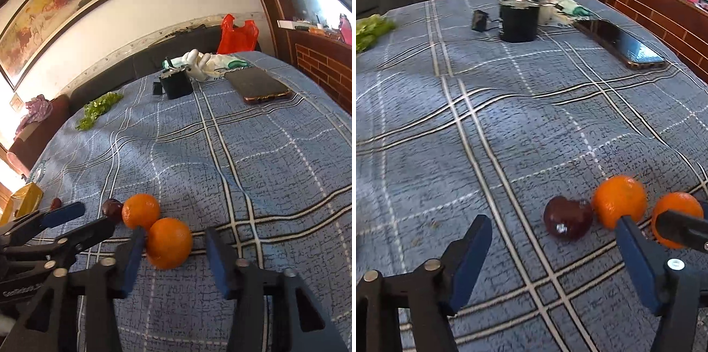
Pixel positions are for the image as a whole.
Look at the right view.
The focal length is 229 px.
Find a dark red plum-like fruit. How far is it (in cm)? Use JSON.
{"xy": [568, 219], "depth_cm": 12.7}
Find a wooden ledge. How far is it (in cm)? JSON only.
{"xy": [704, 31], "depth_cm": 63.2}
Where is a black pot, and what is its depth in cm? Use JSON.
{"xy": [518, 20], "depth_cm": 26.1}
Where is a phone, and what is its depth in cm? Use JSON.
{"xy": [624, 44], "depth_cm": 30.3}
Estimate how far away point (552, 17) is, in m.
0.315
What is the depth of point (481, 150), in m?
0.170
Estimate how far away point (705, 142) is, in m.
0.211
